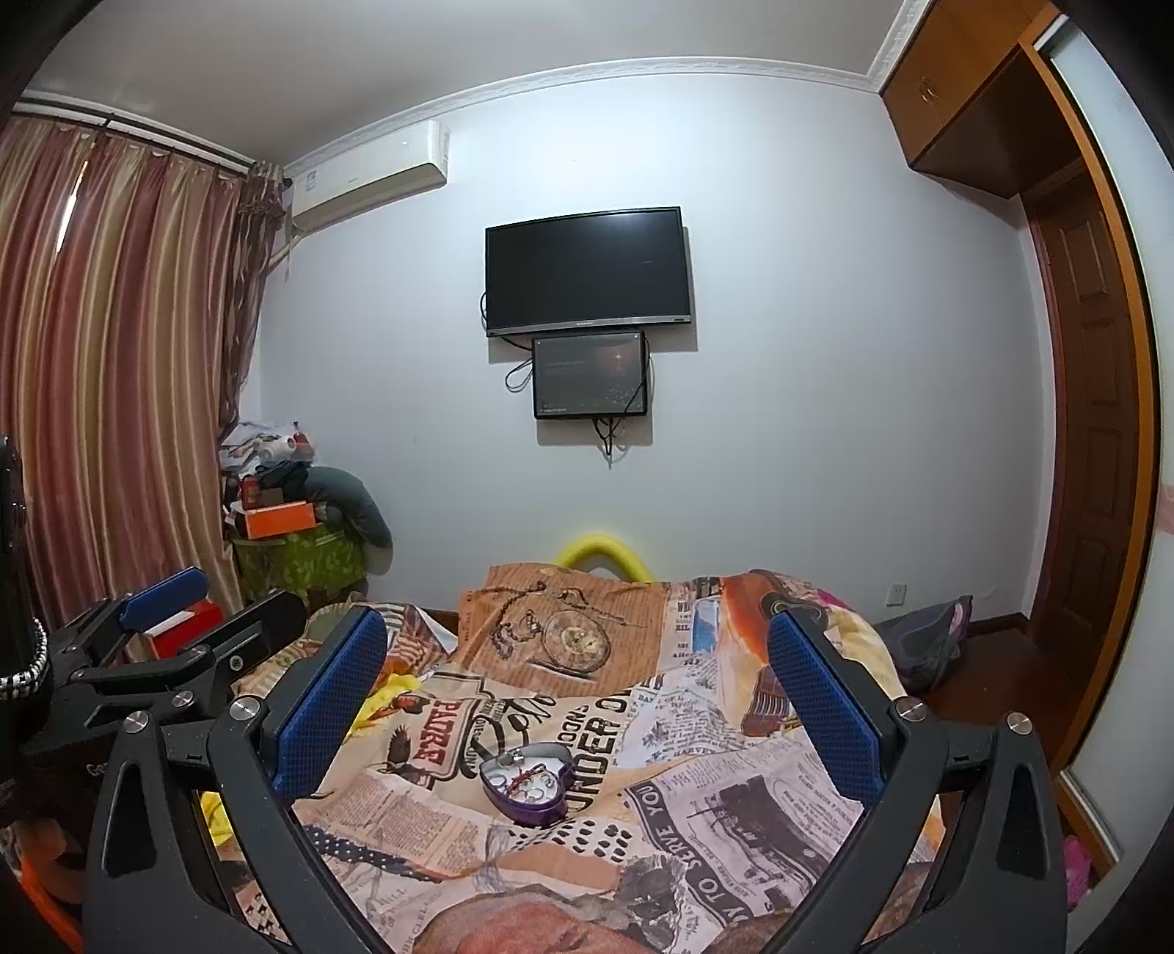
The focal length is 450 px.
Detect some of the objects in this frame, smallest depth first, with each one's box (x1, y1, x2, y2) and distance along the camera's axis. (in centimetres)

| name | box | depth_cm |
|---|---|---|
| purple heart-shaped box | [479, 743, 575, 827] | 39.8 |
| dark gray bag | [874, 595, 972, 694] | 115.7 |
| orange box | [236, 501, 316, 539] | 138.6 |
| black wall-mounted television | [485, 208, 691, 336] | 143.6 |
| white air conditioner | [292, 120, 449, 233] | 144.9 |
| small black monitor | [532, 330, 649, 419] | 151.2 |
| yellow foam tube | [554, 534, 653, 582] | 161.8 |

